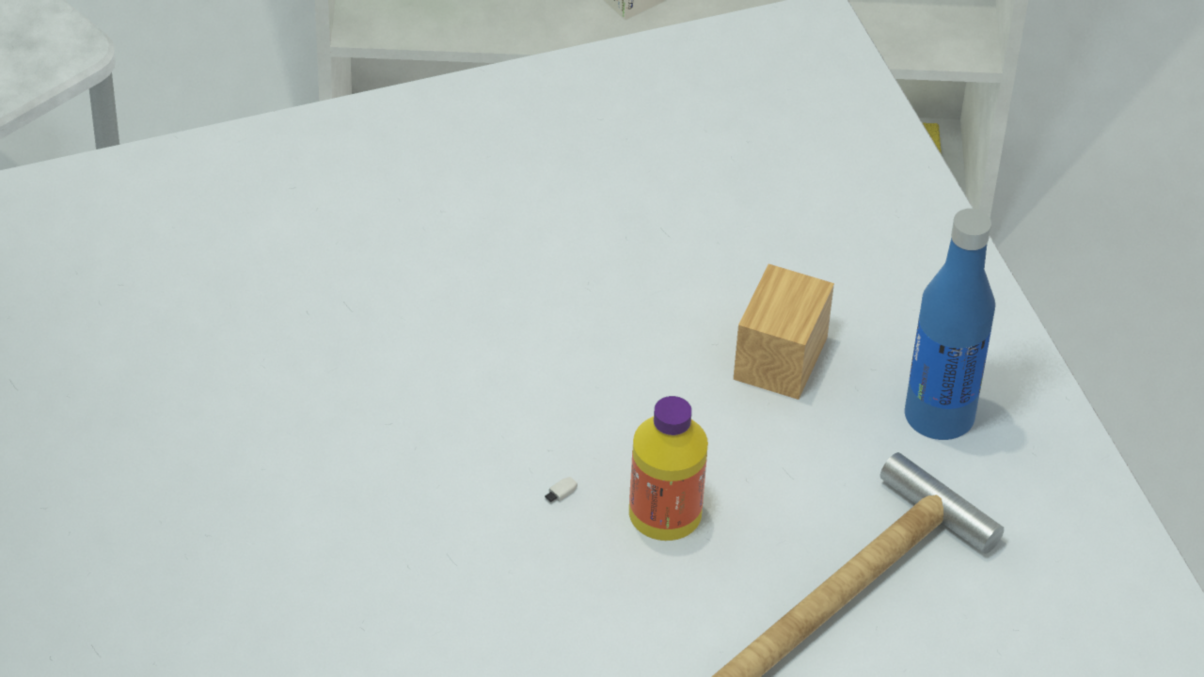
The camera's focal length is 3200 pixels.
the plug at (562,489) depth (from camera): 2.62m.
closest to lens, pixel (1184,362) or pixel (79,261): Pixel (79,261).
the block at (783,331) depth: 2.67m.
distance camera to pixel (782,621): 2.52m.
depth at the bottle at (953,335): 2.59m.
